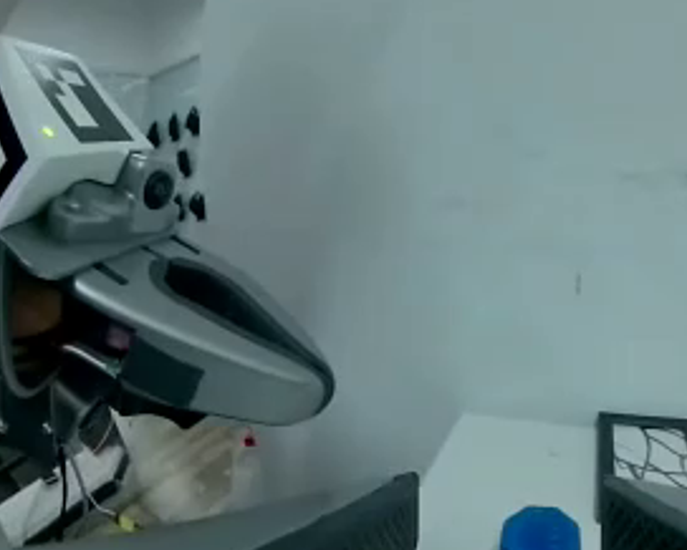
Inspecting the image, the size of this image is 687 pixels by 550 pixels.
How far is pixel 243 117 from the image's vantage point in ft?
1.82

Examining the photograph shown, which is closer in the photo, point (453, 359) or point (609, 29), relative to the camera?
point (609, 29)

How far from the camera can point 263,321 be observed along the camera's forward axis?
0.621 feet

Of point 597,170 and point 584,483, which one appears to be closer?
point 584,483

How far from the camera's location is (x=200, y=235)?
65.7 centimetres

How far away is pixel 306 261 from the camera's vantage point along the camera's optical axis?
1.757ft

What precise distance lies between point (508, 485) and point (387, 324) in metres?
0.24

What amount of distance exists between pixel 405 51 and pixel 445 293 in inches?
10.89

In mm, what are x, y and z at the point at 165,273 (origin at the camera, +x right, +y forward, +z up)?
(-79, 178, 1)

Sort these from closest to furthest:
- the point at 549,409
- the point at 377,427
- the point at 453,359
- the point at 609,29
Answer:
the point at 609,29, the point at 549,409, the point at 453,359, the point at 377,427

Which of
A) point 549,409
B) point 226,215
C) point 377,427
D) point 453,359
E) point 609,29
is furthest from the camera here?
point 226,215

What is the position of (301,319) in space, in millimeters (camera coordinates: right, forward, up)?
(-59, 565, -61)

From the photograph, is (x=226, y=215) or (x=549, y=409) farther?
(x=226, y=215)

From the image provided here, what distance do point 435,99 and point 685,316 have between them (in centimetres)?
35.3

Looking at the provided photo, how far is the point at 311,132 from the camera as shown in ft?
1.61

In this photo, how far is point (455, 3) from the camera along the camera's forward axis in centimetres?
35.5

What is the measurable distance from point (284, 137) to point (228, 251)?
0.20 meters

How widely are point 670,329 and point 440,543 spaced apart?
1.002ft

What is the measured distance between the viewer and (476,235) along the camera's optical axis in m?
0.39

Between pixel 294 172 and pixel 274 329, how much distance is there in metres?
0.37

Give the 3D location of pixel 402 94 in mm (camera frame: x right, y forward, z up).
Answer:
(54, 410, 200)

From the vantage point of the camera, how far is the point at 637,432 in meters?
0.30

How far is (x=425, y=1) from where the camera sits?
1.225 ft
